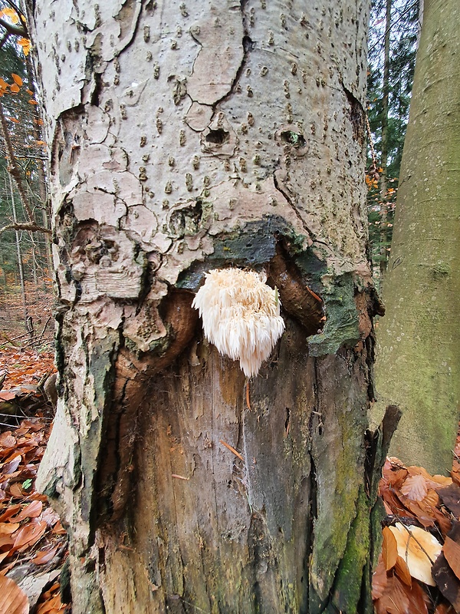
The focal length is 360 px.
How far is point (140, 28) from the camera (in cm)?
47.4
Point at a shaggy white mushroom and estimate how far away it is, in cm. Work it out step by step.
Location: (240, 315)
Edges: (218, 269), (261, 363)
Size in pixels = sqrt((261 - 218)**2 + (363 - 269)**2) = 103 px
Real size ~ 13.1 cm
Distance from the camera = focal length * real size / size in pixels = 360 * 13.1 / 103 = 45.8 cm
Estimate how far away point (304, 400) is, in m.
0.567
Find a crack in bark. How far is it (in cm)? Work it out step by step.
Location: (293, 207)
Edges: (273, 173), (324, 244)
Size in pixels = sqrt((324 - 273)**2 + (244 - 173)**2) = 87 px
Real size ~ 11.9 cm
Distance from the camera = focal length * real size / size in pixels = 360 * 11.9 / 87 = 49.2 cm
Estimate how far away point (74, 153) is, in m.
0.513
